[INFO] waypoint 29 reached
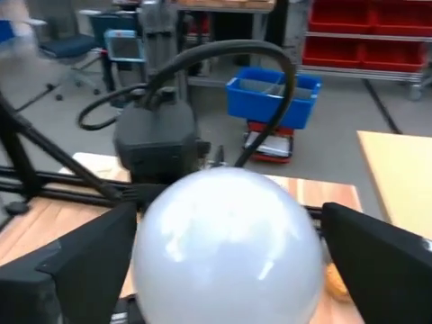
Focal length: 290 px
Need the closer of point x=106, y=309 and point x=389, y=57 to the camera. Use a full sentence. Comparing point x=106, y=309 with point x=389, y=57, the nearer to the camera is point x=106, y=309.
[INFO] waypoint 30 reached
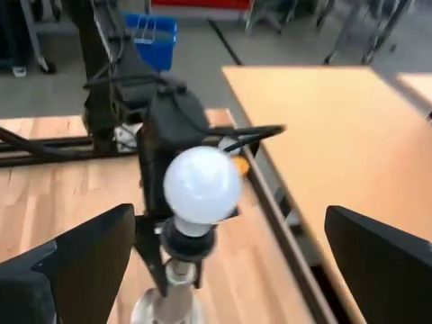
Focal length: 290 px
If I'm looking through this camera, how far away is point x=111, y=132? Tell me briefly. Judging by eye, point x=111, y=132 is 0.72 metres from the camera.
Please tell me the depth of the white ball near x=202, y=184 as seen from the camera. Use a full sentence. The range from the camera to the white ball near x=202, y=184 is 0.23 metres.
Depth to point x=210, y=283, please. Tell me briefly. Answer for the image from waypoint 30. The depth of point x=210, y=283 is 0.58 metres.
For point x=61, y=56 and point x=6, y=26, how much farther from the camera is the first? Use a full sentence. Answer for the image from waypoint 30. The front-to-back separation from point x=6, y=26 back to point x=61, y=56 is 0.50 metres.
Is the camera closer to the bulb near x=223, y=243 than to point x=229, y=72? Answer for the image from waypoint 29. Yes.
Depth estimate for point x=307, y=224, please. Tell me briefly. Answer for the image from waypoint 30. The range from the camera to point x=307, y=224 is 0.70 metres.
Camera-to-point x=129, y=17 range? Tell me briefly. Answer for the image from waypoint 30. The distance between the lens and point x=129, y=17 is 2.07 metres.
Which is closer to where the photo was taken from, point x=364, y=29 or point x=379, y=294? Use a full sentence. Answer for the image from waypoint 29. In the comparison between point x=364, y=29 and point x=379, y=294, the closer to the camera is point x=379, y=294.
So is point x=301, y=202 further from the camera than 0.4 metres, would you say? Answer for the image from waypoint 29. Yes.
